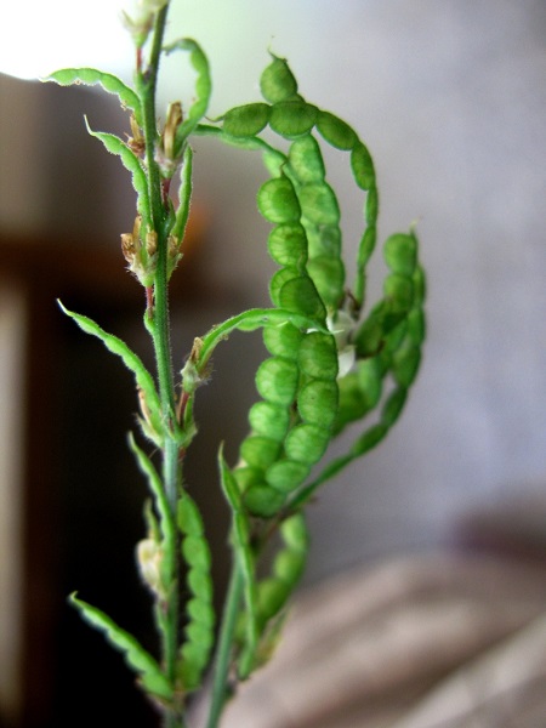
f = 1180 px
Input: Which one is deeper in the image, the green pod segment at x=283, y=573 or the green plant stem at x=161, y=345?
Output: green pod segment
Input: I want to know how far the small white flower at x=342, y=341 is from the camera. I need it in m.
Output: 0.114
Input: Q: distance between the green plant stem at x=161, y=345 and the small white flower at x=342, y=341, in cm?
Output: 2.2
